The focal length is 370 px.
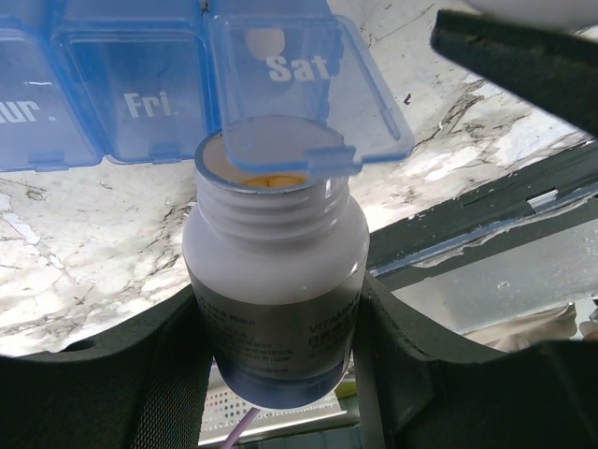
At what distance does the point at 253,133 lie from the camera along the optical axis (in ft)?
0.232

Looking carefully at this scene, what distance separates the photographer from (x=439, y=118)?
0.459 feet

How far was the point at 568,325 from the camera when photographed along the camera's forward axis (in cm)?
87.5

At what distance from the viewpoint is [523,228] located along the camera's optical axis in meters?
0.257

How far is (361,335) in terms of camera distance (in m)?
0.115

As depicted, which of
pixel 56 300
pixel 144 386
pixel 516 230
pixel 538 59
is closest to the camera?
pixel 538 59

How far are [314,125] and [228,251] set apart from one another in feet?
0.111

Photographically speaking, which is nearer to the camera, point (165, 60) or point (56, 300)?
point (165, 60)

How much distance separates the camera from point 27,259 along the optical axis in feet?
0.564

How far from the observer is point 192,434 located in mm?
104

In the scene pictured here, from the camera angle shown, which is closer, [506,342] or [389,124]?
[389,124]

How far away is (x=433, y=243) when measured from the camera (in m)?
0.257

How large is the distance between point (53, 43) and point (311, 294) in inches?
2.81

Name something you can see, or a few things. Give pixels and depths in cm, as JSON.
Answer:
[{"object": "closed lid", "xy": [140, 103], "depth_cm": 8.2}, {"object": "opened lid", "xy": [299, 84], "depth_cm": 7.6}, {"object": "label", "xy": [329, 323], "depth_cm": 9.6}, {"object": "uncapped white plastic bottle", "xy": [276, 271], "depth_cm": 8.3}, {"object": "blue containers", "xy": [65, 154], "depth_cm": 9.0}, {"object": "translucent blue compartment strip", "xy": [121, 103], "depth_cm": 8.1}]

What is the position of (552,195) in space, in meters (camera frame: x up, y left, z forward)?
(0.021, -0.156, 0.226)

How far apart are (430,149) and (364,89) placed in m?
0.091

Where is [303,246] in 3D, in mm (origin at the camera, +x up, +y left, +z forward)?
(-4, 0, 84)
